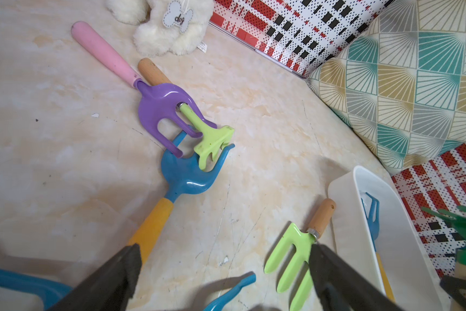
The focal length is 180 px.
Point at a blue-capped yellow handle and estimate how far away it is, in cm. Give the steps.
Position in the image: (147, 233)
Endpoints: (141, 224), (159, 234)
Apparent span = sqrt((159 - 141)**2 + (234 - 224)**2) = 21 px
Physical span ~ 2.0 cm
Depth = focal length * physical span / apparent span = 180 * 2.0 / 21 = 17.1 cm
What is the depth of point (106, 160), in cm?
20.1
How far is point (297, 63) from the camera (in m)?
0.617
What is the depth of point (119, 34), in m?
0.285
